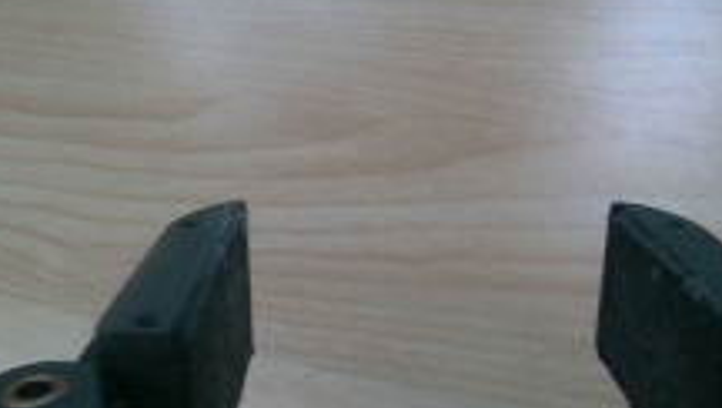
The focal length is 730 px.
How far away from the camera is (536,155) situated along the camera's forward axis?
19.3 cm

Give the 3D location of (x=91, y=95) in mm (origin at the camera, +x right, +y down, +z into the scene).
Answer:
(-87, -35, 237)

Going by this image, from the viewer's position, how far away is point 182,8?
0.896 feet

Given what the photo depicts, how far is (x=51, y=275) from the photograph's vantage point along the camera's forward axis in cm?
18.0

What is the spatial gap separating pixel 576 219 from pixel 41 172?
0.490 ft

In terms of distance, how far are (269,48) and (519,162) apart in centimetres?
10.0

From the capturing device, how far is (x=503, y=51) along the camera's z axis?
0.750 feet

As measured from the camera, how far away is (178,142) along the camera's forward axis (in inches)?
8.43

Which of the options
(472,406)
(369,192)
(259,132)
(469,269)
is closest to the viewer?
(472,406)

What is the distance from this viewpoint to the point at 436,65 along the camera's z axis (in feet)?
0.747

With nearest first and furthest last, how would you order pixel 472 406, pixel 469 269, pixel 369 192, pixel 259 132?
1. pixel 472 406
2. pixel 469 269
3. pixel 369 192
4. pixel 259 132

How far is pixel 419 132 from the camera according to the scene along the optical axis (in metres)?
0.205

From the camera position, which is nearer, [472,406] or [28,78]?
[472,406]

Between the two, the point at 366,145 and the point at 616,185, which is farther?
the point at 366,145

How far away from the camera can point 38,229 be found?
0.193 meters

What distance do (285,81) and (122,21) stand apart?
81 millimetres

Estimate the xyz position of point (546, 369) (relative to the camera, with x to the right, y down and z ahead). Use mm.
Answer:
(38, 34, 147)

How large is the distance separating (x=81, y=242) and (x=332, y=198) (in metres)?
0.066

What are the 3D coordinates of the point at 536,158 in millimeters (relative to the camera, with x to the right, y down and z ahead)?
(46, -12, 192)

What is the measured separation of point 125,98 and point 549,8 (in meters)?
0.143

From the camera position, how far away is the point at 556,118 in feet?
0.665

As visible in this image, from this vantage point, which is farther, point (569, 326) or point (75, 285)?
point (75, 285)

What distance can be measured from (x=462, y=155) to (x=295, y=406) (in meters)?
0.084
